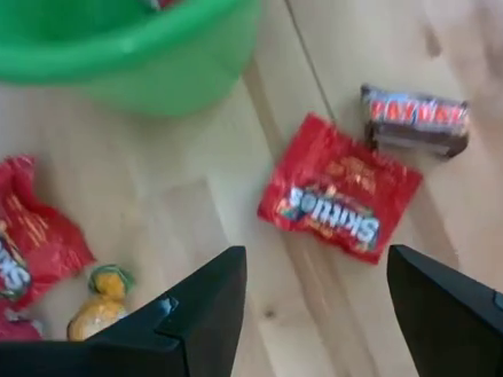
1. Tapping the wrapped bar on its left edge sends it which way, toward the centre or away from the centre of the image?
away from the centre
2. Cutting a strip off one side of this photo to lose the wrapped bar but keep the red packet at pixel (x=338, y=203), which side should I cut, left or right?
right
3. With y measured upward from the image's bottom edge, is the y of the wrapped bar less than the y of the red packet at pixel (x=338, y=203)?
no
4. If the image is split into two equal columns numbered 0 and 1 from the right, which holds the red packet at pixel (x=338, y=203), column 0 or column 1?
column 0
